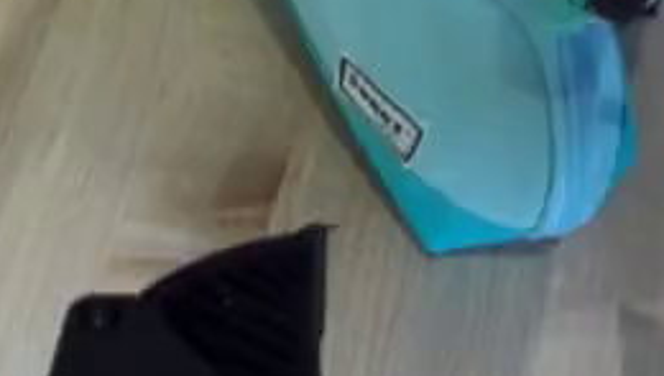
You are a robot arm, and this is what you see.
Who's farther from the camera here, point 315,136 or point 417,39? Use a full sentence.
As for point 315,136 and point 417,39, the farther away is point 315,136.
What is the distance between the camera and point 26,167? (Unit: cm) Use a full sentence.
The camera is separated from point 26,167 by 31 cm.
Judge whether point 3,134 lies more than 73 cm away from the camera.
No.
Depth estimate for point 62,262, please. (Unit: cm) Use a full sentence.
Looking through the camera, point 62,262 is about 29 cm away.
camera to point 21,111 distance pls
(Unit: cm) Use a full sentence.
The range from the camera to point 21,111 is 31 cm.
depth from camera for point 634,175
(Unit: cm) Use a full sentence.
From where the picture was taken, point 634,175 is about 31 cm away.
